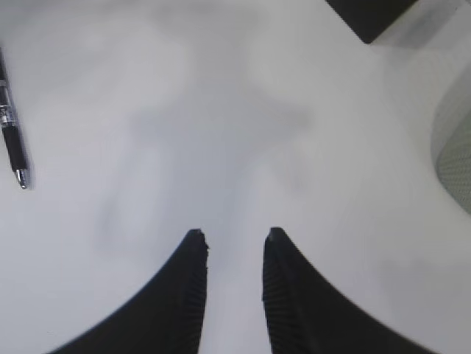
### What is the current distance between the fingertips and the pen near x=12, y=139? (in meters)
0.271

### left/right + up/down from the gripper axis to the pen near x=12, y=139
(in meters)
0.184 left; 0.037 down

